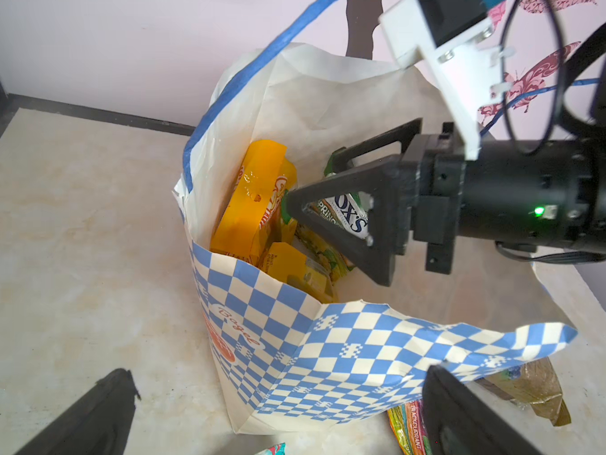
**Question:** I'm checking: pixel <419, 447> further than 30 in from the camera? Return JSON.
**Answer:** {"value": false}

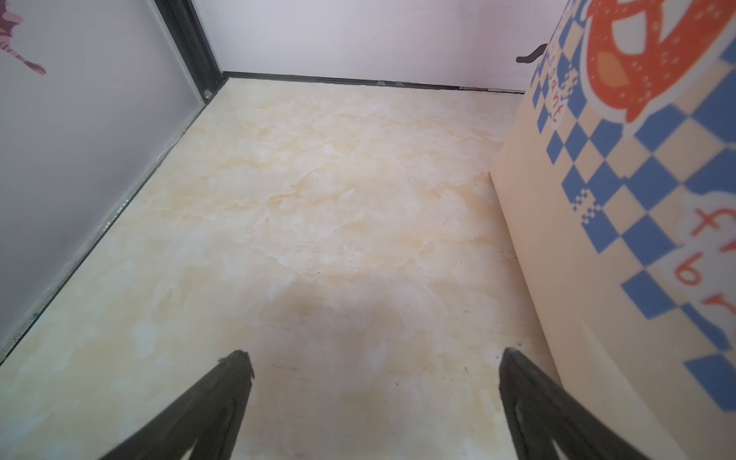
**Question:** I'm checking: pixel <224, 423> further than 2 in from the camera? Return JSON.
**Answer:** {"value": true}

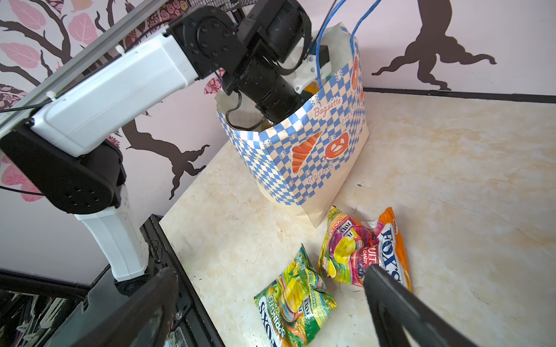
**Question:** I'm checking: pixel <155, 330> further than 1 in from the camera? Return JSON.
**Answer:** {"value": true}

